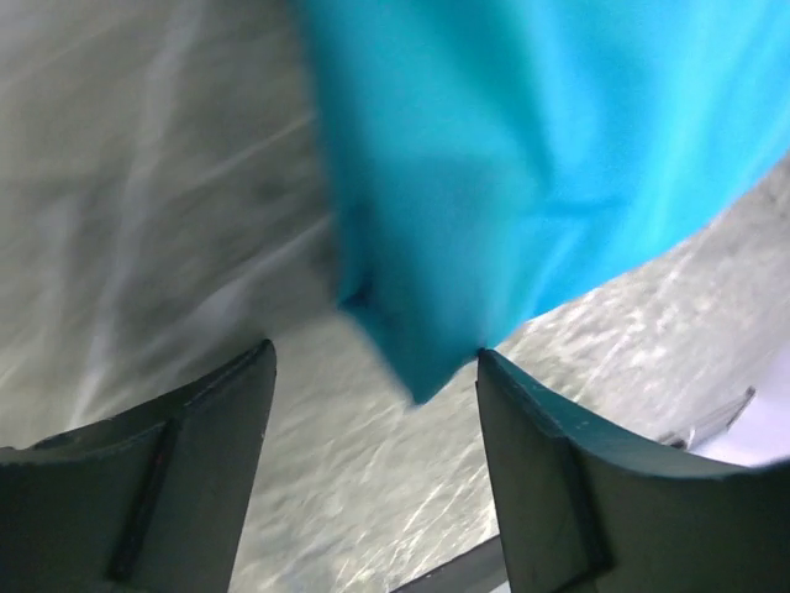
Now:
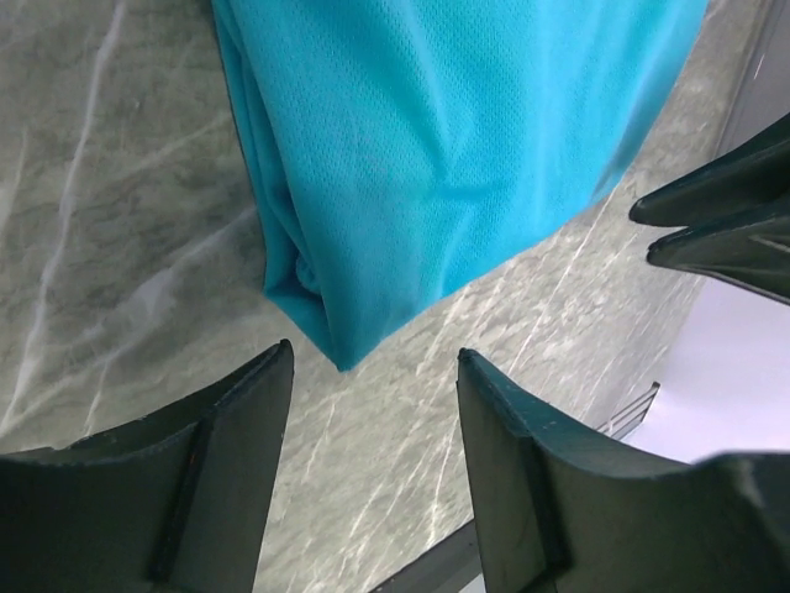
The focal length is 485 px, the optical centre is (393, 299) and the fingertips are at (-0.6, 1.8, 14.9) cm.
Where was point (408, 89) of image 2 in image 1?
[525, 95]
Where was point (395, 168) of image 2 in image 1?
[493, 178]
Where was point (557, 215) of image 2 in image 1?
[678, 231]
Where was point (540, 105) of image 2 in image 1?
[676, 113]
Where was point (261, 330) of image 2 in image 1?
[328, 341]
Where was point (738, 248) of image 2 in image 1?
out of view
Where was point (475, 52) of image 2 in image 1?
[611, 54]
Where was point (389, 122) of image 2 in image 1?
[494, 130]
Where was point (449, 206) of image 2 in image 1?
[553, 223]
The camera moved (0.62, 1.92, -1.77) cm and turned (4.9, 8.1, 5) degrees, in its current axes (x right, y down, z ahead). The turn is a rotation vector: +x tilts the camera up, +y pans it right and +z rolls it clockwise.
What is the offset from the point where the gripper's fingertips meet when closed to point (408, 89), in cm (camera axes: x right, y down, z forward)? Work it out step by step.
In image 1: (525, 95)
Lens distortion: small
Without the rotation = (525, 95) rotated by (-4.9, -8.1, -5) degrees = (435, 139)
Parallax in y = 139 - 89 = 50 px
Pixels from centre = 139 - 299 = -160 px
Depth = (focal length * move down - pixels from centre * move ahead) / parallax = (485 * 1.92 - (-160) * (-1.77)) / 50 = (931.2 - 283.2) / 50 = 648 / 50 = 13.0 cm
Right of the camera = (x - centre x) * depth / focal length = (408 - 393) * 13.0 / 485 = 0.4 cm
Down from the camera = (y - centre y) * depth / focal length = (89 - 299) * 13.0 / 485 = -5.6 cm
Offset = (right, down, depth) - fingertips = (0.4, -5.6, 13.0) - (-0.6, 1.8, 14.9) = (1.0, -7.4, -1.9) cm
Between the fingers? no
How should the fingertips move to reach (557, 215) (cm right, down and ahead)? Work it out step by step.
In image 1: (678, 231)
Lens distortion: small
Without the rotation = (678, 231) rotated by (-4.9, -8.1, -5) degrees = (586, 256)
Parallax in y = 256 - 215 = 41 px
Pixels from centre = 256 - 299 = -43 px
Depth = (focal length * move down - pixels from centre * move ahead) / parallax = (485 * 1.92 - (-43) * (-1.77)) / 41 = (931.2 - 76.11) / 41 = 855.09 / 41 = 20.9 cm
Right of the camera = (x - centre x) * depth / focal length = (557 - 393) * 20.9 / 485 = 7.1 cm
Down from the camera = (y - centre y) * depth / focal length = (215 - 299) * 20.9 / 485 = -3.6 cm
Offset = (right, down, depth) - fingertips = (7.1, -3.6, 20.9) - (-0.6, 1.8, 14.9) = (7.7, -5.4, 6.0) cm
Between the fingers? no
